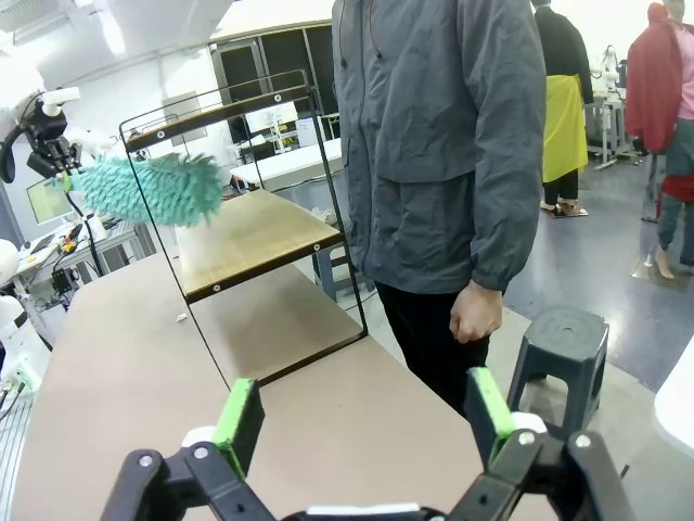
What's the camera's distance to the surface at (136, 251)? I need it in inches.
86.2 inches

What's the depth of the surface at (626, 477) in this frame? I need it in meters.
0.879 meters

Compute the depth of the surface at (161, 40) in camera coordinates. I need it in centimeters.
431.4 centimeters

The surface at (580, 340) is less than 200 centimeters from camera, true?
yes

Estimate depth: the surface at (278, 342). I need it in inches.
23.0 inches

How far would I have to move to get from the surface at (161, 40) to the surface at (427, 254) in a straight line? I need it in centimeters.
556.5 centimeters

